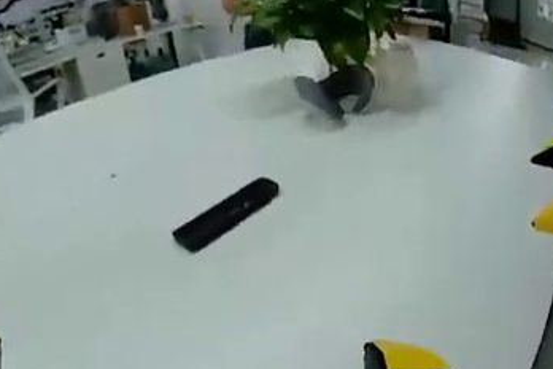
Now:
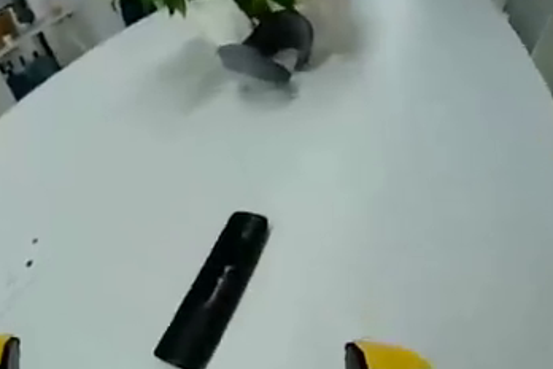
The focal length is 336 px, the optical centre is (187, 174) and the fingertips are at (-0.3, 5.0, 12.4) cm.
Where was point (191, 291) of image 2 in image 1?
[216, 206]
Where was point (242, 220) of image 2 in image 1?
[265, 182]
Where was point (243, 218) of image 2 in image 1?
[266, 181]
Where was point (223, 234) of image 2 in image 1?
[249, 185]
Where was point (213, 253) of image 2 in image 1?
[239, 192]
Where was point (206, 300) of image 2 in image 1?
[226, 214]
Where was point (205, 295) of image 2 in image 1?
[225, 210]
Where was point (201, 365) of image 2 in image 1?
[201, 249]
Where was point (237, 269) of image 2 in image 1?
[250, 205]
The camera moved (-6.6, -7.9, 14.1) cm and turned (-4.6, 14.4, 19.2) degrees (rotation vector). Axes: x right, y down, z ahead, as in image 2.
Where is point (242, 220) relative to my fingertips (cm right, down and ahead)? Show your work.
Same point in image 1: (265, 182)
Lens distortion: small
With the camera's turn undone = (265, 182) rotated by (4.6, -14.4, -19.2) degrees = (175, 144)
Disparity in y = 144 - 220 = -76 px
Pixels from centre = 144 - 174 = -30 px
Depth = (focal length * move down - pixels from centre * move ahead) / disparity = (336 * (-7.9) - (-30) * 14.1) / (-76) = (-2654.4 - (-423)) / (-76) = -2231.4 / (-76) = 29.4 cm
Right of the camera = (x - centre x) * depth / focal length = (242 - 187) * 29.4 / 336 = 4.8 cm
Down from the camera = (y - centre y) * depth / focal length = (220 - 174) * 29.4 / 336 = 4.0 cm
From the fingertips = (right, down, depth) - fingertips = (4.8, 4.0, 29.4) - (-0.3, 5.0, 12.4) = (5.1, -1.0, 17.0) cm
Between the fingers? no
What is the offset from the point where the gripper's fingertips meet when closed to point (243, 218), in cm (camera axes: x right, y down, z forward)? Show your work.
Same point in image 1: (266, 181)
Lens distortion: small
With the camera's turn undone = (266, 181) rotated by (4.6, -14.4, -19.2) degrees = (175, 143)
Disparity in y = 143 - 218 = -75 px
Pixels from centre = 143 - 174 = -31 px
Depth = (focal length * move down - pixels from centre * move ahead) / disparity = (336 * (-7.9) - (-31) * 14.1) / (-75) = (-2654.4 - (-437.1)) / (-75) = -2217.3 / (-75) = 29.6 cm
Right of the camera = (x - centre x) * depth / focal length = (243 - 187) * 29.6 / 336 = 4.9 cm
Down from the camera = (y - centre y) * depth / focal length = (218 - 174) * 29.6 / 336 = 3.9 cm
From the fingertips = (right, down, depth) - fingertips = (4.9, 3.9, 29.6) - (-0.3, 5.0, 12.4) = (5.2, -1.1, 17.2) cm
Between the fingers? no
